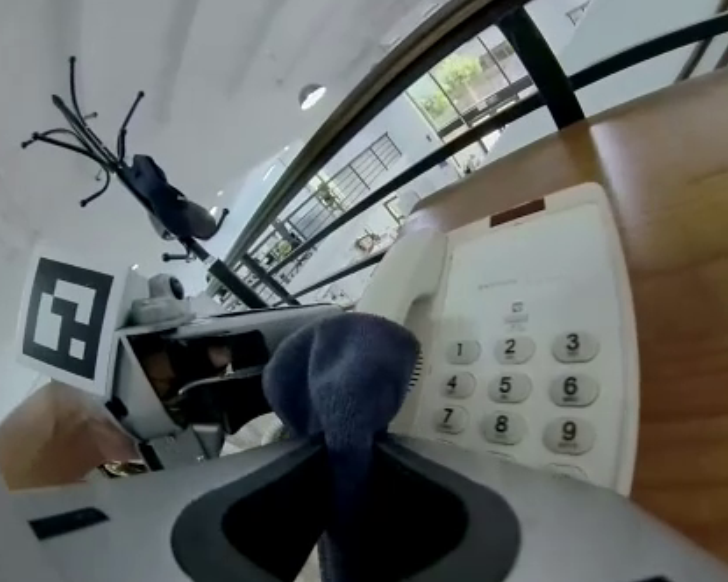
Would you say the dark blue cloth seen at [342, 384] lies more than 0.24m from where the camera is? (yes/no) no
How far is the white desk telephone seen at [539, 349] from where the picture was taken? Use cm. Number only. 10.6
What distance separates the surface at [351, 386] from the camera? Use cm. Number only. 9.6
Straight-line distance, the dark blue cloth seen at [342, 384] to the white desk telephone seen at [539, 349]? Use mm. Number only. 88
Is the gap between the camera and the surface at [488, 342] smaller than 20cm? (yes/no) yes
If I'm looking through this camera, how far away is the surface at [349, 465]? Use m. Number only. 0.085
